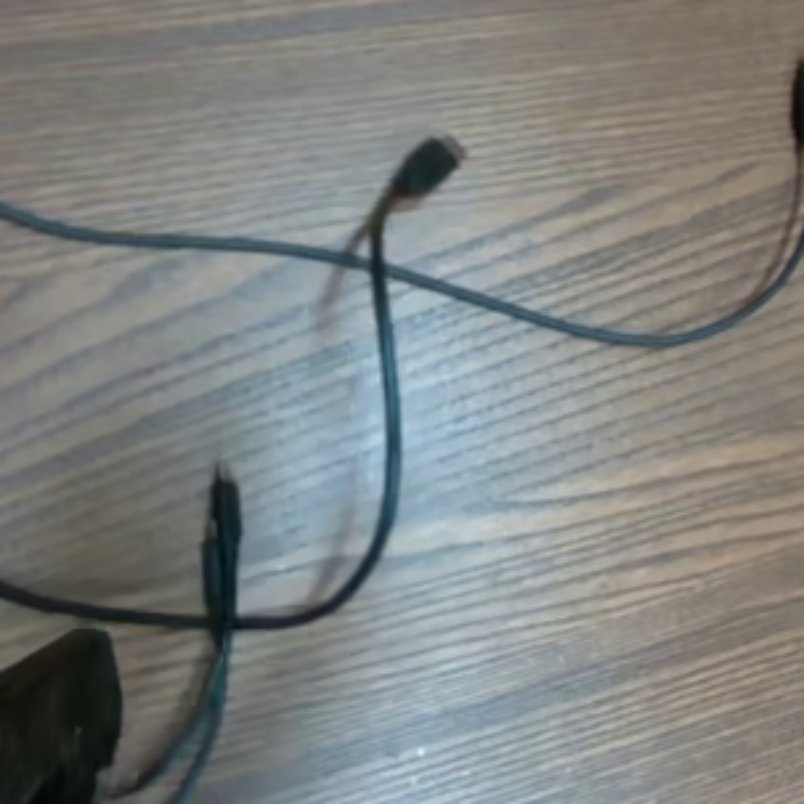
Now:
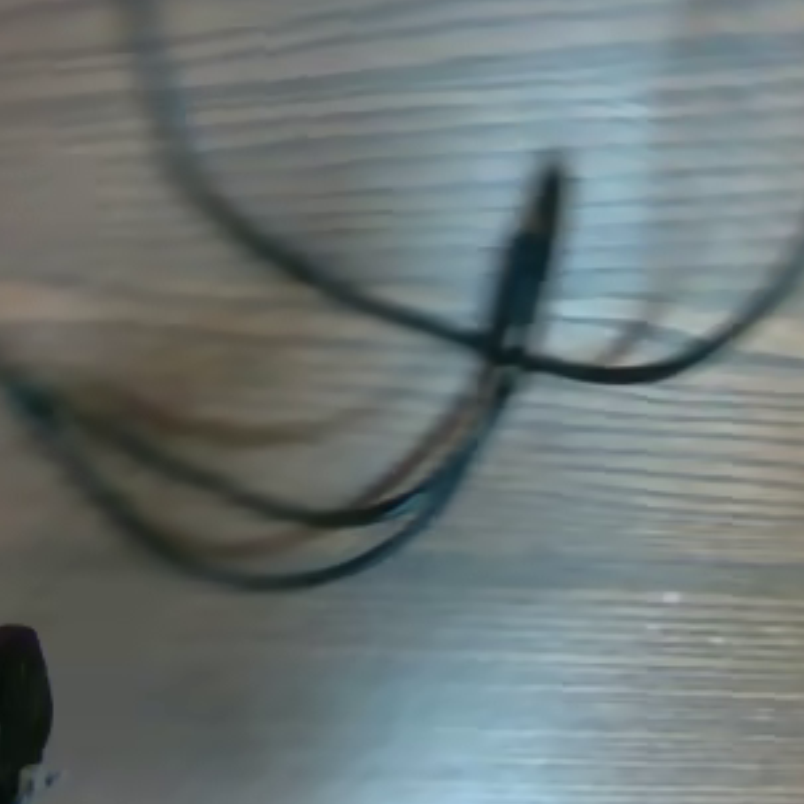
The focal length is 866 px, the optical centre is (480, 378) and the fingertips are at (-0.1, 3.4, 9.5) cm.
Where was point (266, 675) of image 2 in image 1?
out of view
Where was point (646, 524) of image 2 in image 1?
[382, 702]
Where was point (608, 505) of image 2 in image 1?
[348, 698]
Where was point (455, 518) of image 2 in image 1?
[230, 748]
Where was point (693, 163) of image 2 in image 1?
[338, 434]
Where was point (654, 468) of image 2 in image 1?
[372, 659]
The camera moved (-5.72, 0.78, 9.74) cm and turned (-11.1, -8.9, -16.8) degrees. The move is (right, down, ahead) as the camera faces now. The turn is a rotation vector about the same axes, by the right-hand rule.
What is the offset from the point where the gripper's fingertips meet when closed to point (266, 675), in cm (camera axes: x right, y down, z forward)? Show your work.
Same point in image 1: out of view, so can't triangulate
Depth ≈ 24.0 cm
Right of the camera = (x - centre x) * depth / focal length = (266 - 480) * 24.0 / 866 = -5.9 cm
Down from the camera = (y - centre y) * depth / focal length = (675 - 378) * 24.0 / 866 = 8.2 cm
Offset = (right, down, depth) - fingertips = (-5.9, 8.2, 24.0) - (-0.1, 3.4, 9.5) = (-5.8, 4.8, 14.5) cm
Between the fingers? no
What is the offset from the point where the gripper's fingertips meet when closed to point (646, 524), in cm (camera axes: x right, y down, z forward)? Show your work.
Same point in image 1: (382, 702)
Lens distortion: small
Without the rotation = (382, 702) rotated by (11.1, 8.9, 16.8) degrees = (456, 501)
Shift in x = 456 - 646 = -190 px
Pixels from centre = 456 - 480 = -24 px
Depth = (focal length * move right - pixels from centre * move ahead) / shift = (866 * (-5.72) - (-24) * 9.74) / (-190) = (-4953.52 - (-233.76)) / (-190) = -4719.76 / (-190) = 24.8 cm
Right of the camera = (x - centre x) * depth / focal length = (646 - 480) * 24.8 / 866 = 4.8 cm
Down from the camera = (y - centre y) * depth / focal length = (524 - 378) * 24.8 / 866 = 4.2 cm
Offset = (right, down, depth) - fingertips = (4.8, 4.2, 24.8) - (-0.1, 3.4, 9.5) = (4.9, 0.8, 15.3) cm
Between the fingers? no
